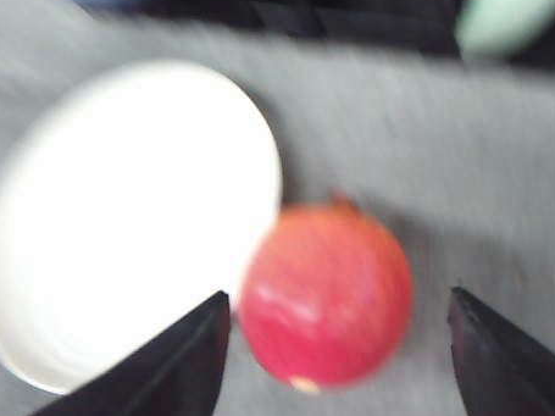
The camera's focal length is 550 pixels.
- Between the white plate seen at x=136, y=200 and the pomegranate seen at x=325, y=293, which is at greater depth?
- The white plate
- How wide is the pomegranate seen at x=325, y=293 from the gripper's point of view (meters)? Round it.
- 0.07 meters
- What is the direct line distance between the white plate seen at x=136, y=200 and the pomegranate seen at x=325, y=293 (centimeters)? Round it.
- 19 centimeters
